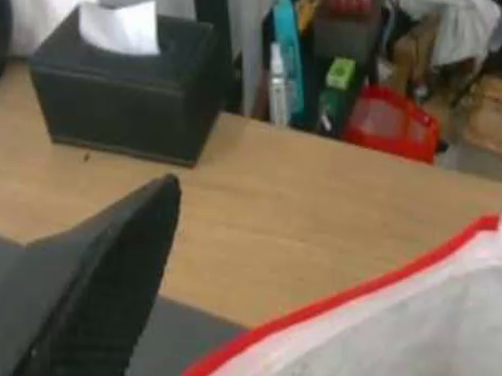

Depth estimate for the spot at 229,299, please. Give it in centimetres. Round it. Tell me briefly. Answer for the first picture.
Maybe 58 centimeters.
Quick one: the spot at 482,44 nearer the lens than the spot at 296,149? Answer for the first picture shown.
nope
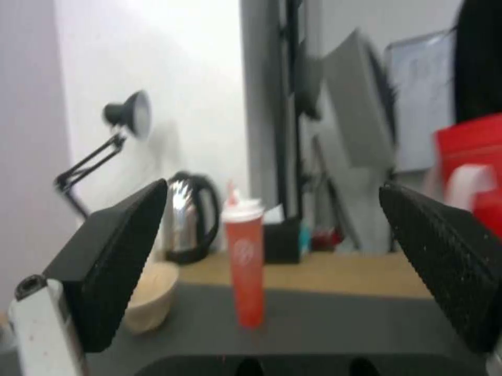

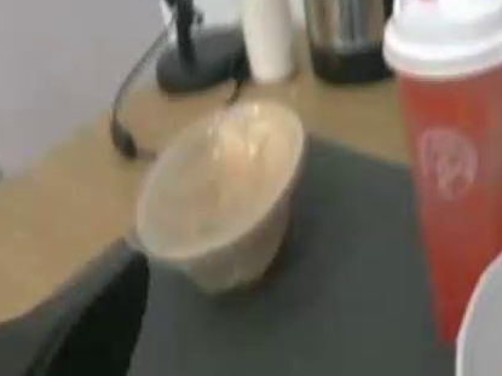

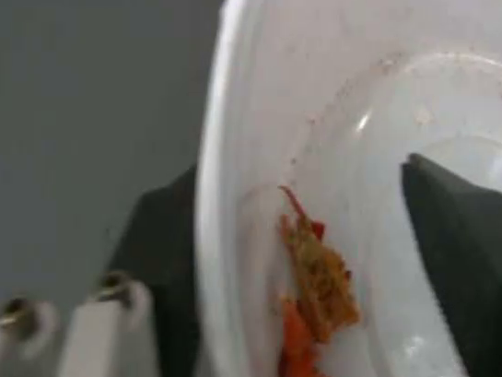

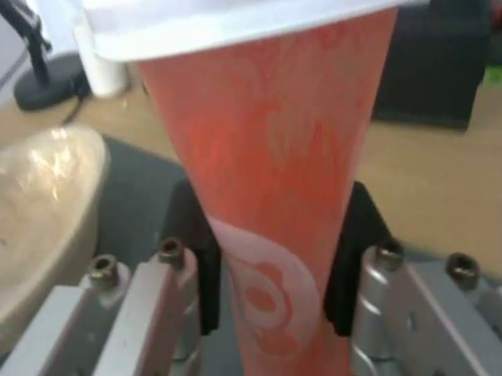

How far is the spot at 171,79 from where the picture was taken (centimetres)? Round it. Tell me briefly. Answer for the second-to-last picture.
It's about 20 centimeters away.
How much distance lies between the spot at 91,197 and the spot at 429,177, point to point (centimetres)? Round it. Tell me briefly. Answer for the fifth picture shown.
roughly 32 centimeters
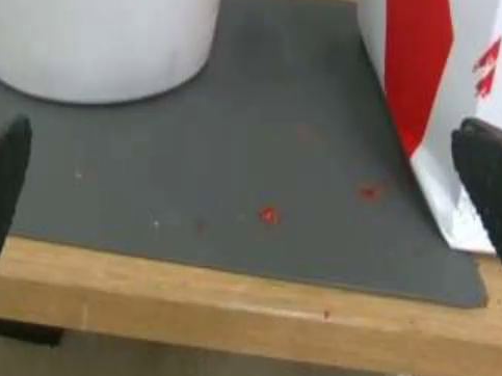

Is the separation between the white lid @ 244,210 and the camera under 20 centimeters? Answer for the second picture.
nope
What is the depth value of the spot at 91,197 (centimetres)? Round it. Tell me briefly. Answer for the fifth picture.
About 26 centimeters from the camera.
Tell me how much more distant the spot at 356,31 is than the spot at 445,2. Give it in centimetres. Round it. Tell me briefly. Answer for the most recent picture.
Around 26 centimeters, I think.
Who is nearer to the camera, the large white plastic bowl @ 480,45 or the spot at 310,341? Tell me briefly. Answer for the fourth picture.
The spot at 310,341 is closest.
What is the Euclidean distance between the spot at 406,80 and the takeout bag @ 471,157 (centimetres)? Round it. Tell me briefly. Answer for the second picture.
It's about 280 centimeters.
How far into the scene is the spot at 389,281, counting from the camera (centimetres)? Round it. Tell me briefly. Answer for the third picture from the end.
18 centimeters.
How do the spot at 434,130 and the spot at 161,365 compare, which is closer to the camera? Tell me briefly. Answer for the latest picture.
The spot at 434,130 is nearer the lens.
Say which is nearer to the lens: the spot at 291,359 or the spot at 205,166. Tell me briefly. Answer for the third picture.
The spot at 291,359 is closest.
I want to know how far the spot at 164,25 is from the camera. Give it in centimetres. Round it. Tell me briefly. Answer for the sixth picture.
34 centimeters.
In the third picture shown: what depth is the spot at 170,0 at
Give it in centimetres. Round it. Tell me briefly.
It's about 97 centimeters away.
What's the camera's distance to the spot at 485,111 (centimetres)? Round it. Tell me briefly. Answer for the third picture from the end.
Maybe 21 centimeters.
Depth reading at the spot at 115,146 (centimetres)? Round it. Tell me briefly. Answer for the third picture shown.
The depth is 85 centimeters.
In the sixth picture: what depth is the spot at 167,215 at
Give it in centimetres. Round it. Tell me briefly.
That's 28 centimeters.
